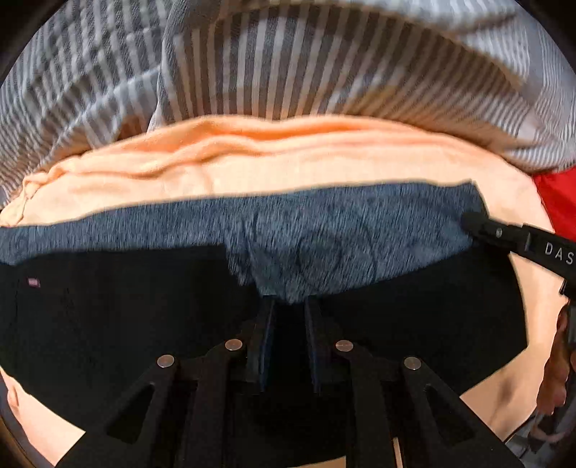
what is distance of the surface at [335, 113] to the camera
It's 165 mm away.
In this picture, how far from the camera is the surface at [244, 290]?
Around 132 mm.
What's the depth to the surface at [215, 263]?
I'd estimate 138 mm.
